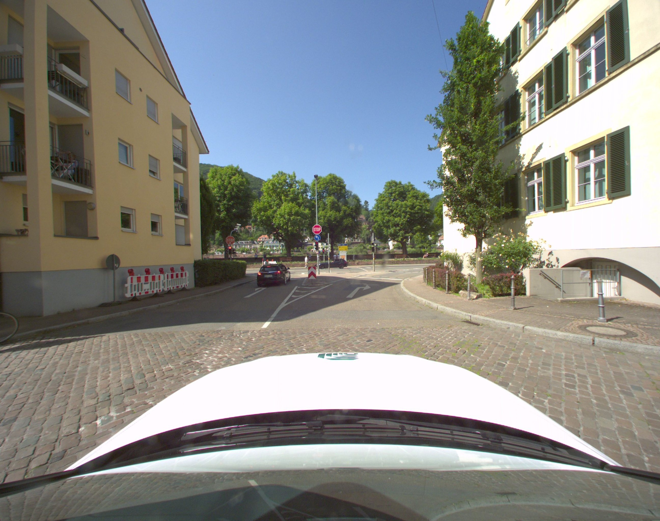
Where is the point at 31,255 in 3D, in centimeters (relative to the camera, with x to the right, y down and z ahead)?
(-908, -9, 741)

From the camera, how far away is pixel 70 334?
580cm

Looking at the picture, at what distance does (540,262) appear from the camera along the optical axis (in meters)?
9.59

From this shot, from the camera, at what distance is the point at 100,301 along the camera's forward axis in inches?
361

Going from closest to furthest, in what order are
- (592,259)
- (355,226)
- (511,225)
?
1. (592,259)
2. (511,225)
3. (355,226)

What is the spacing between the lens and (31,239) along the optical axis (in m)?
7.38

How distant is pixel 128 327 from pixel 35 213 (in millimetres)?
4876

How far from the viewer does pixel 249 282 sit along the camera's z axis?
64.9ft

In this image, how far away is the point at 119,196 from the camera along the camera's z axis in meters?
10.1

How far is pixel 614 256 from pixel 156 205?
58.3ft

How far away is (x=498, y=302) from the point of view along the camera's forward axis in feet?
24.5

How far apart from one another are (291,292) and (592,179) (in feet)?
38.8

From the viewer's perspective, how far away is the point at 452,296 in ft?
29.3

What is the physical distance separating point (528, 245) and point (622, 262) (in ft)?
7.79

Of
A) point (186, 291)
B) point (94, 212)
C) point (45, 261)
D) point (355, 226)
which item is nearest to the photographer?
point (45, 261)

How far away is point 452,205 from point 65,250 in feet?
47.5

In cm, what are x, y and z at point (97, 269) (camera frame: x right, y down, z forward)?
(-876, 38, 911)

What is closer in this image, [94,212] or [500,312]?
[500,312]

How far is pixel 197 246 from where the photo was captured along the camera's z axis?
18.1 m

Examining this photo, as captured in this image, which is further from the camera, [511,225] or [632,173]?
[511,225]

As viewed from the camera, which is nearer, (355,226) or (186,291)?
(186,291)

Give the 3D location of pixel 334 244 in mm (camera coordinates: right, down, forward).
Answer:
(43, -2652, 46174)

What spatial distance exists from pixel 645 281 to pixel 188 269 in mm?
18979
